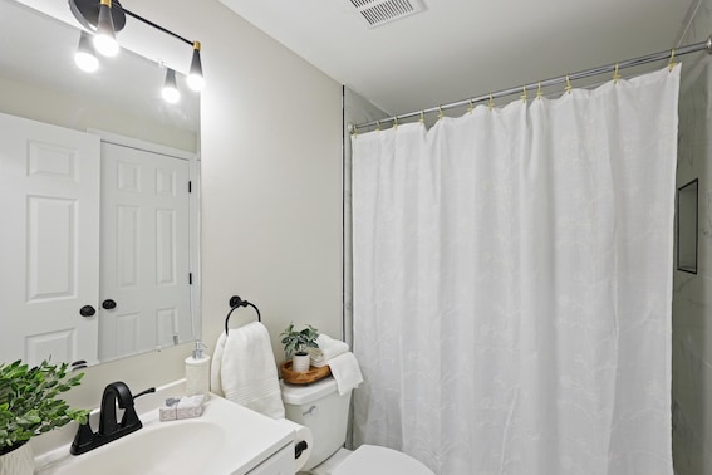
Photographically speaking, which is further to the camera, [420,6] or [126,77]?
[420,6]

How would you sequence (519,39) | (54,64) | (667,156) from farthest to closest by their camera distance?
(519,39) → (667,156) → (54,64)

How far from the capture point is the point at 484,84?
2.18 metres

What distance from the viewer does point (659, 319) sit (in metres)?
1.31

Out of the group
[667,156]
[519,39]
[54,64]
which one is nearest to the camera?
[54,64]

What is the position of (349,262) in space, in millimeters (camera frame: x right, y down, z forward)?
(-37, 155, 2166)

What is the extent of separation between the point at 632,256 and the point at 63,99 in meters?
2.04

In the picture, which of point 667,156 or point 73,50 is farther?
point 667,156

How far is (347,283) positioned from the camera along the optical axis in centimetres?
215

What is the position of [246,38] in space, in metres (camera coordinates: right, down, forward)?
(-0.48, -0.88, 1.57)

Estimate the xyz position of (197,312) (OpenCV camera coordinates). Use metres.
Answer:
(-0.60, 0.28, 1.32)

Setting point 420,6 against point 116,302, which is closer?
point 116,302

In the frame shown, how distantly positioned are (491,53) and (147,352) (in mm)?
2054

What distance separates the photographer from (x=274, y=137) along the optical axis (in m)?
1.69

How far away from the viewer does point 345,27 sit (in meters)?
1.60

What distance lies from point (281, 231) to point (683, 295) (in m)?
1.92

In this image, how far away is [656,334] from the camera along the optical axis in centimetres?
132

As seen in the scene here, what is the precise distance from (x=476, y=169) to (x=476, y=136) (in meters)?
0.16

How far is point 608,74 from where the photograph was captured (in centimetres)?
199

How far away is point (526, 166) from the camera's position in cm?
158

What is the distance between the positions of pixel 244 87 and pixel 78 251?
93cm

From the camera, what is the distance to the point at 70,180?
1.02 meters

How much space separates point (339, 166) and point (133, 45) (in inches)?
45.1
